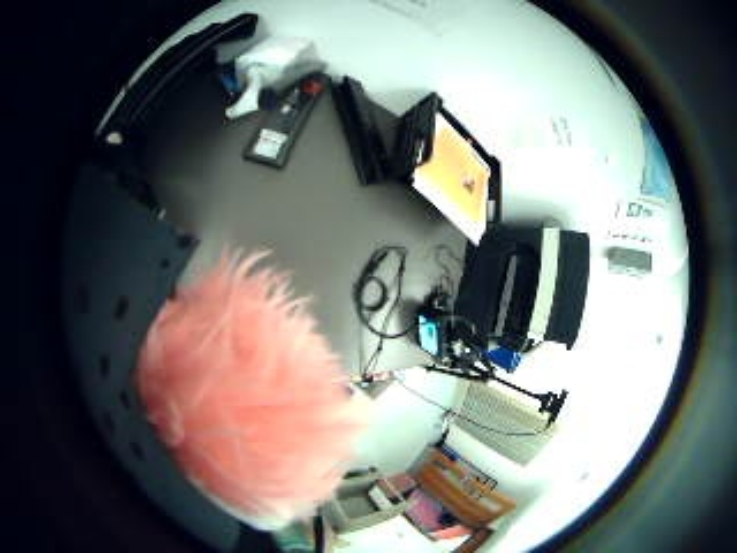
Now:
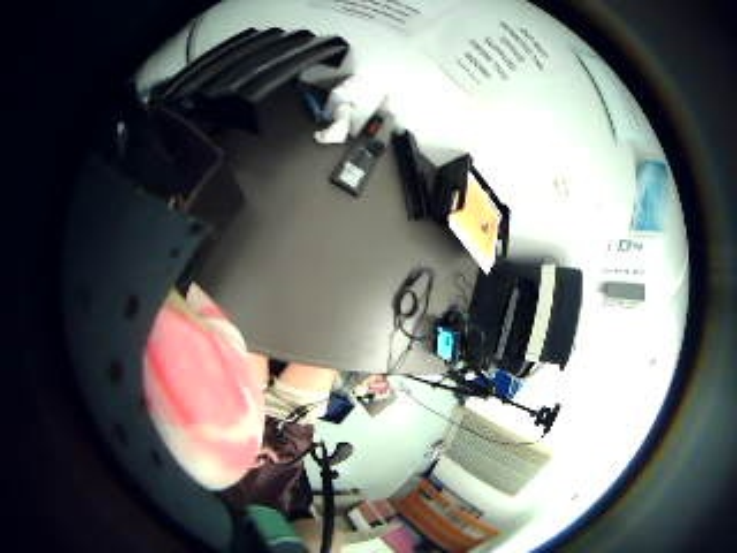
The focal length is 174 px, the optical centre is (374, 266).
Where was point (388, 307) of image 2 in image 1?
[348, 299]
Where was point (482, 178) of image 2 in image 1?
[459, 123]
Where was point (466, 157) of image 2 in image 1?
[432, 97]
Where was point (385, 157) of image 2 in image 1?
[319, 114]
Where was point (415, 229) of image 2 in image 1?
[371, 196]
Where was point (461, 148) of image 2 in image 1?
[426, 87]
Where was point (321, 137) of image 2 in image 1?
[232, 111]
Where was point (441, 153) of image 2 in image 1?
[403, 98]
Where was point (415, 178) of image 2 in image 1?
[363, 132]
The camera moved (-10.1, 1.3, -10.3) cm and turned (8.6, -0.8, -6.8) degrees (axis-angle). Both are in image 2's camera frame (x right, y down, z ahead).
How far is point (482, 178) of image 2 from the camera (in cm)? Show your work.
Same point in image 1: (459, 123)
Lens distortion: too large to triangulate
Estimated depth ≈ 48.8 cm
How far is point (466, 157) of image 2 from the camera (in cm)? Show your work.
Same point in image 1: (432, 97)
Lens distortion: too large to triangulate
Estimated depth ≈ 41.7 cm
